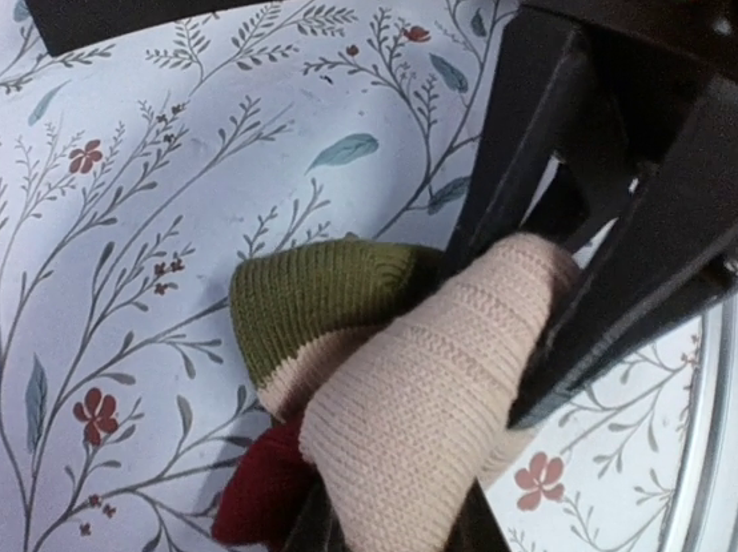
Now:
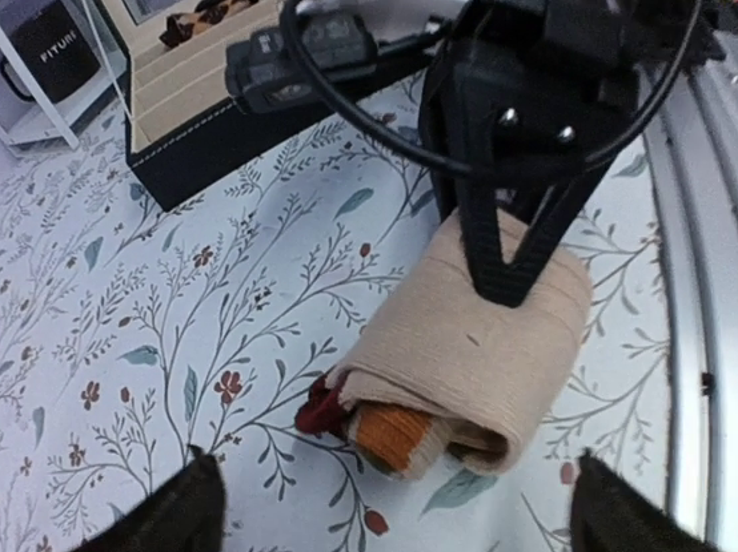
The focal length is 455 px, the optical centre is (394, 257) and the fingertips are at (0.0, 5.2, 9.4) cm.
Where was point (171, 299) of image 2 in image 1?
[22, 218]
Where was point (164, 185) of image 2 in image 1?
[61, 16]
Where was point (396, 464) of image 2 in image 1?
out of view
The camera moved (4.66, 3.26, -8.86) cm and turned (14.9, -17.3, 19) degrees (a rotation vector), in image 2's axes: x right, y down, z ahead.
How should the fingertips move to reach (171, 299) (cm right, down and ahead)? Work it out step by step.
Match in image 1: (22, 218)
Lens distortion: large, but it has little effect on this depth
Corrected for the turn = (22, 218) rotated by (-14.9, 17.3, -19) degrees = (224, 420)
Parallax in y = 420 - 299 = 121 px
Pixels from centre = 420 - 257 = 163 px
Depth = (focal length * move down - pixels from centre * move ahead) / parallax = (455 * 3.26 - 163 * (-8.86)) / 121 = (1483.3 - (-1444.18)) / 121 = 2927.48 / 121 = 24.2 cm
Right of the camera ~ -13.0 cm
Down from the camera ~ 2.5 cm
Offset = (right, down, depth) - fingertips = (-13.0, 2.5, 24.2) - (0.0, 5.2, 9.4) = (-13.0, -2.7, 14.8) cm
Would the fingertips close on that exact spot? no
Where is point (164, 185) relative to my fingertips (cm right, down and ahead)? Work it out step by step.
Match in image 1: (61, 16)
Lens distortion: too large to triangulate
Depth ~ 26.8 cm
Right of the camera ~ -14.9 cm
Down from the camera ~ -4.7 cm
Offset = (right, down, depth) - fingertips = (-14.9, -4.7, 26.8) - (0.0, 5.2, 9.4) = (-14.9, -9.9, 17.4) cm
Would the fingertips close on that exact spot? no
